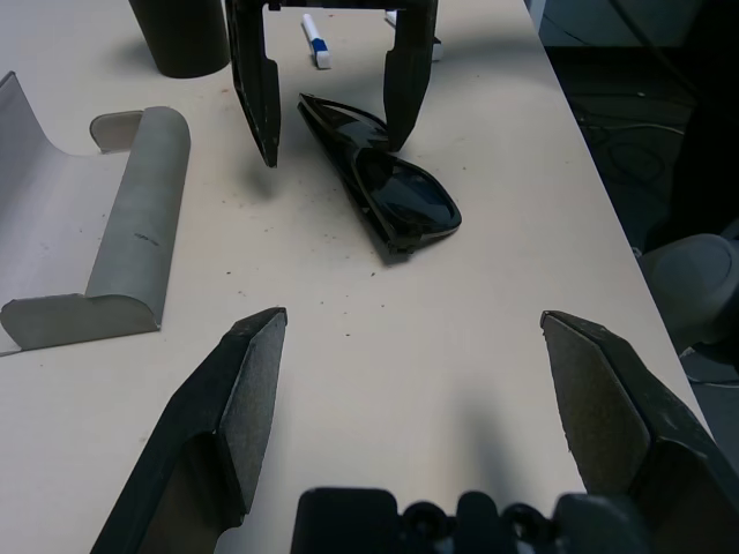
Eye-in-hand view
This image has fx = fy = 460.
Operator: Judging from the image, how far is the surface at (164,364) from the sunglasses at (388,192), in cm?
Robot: Around 12.2 cm.
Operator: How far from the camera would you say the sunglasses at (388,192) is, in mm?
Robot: Around 215 mm.
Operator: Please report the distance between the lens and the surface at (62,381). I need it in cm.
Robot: Close to 17.2 cm.
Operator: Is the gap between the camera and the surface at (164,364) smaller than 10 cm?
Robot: no
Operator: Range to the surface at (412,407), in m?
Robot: It's about 0.160 m away.
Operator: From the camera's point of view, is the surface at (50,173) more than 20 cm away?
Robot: yes
